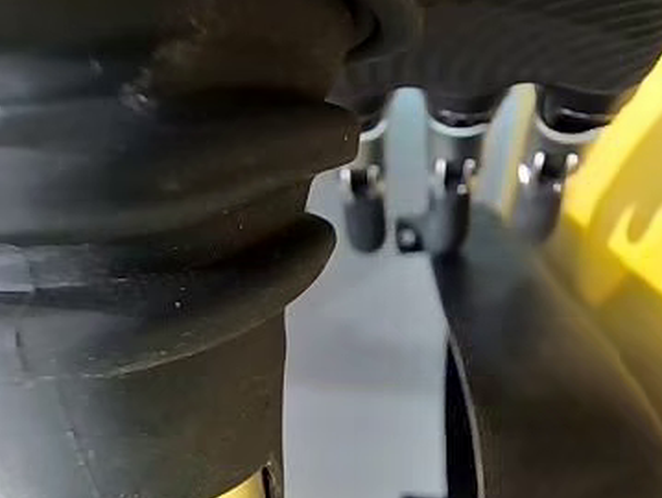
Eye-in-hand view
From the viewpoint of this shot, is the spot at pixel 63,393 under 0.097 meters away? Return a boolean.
True
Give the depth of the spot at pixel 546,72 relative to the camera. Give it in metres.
0.089 meters.
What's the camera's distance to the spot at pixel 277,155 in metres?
0.058 meters.
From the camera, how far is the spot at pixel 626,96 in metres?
0.110 meters.
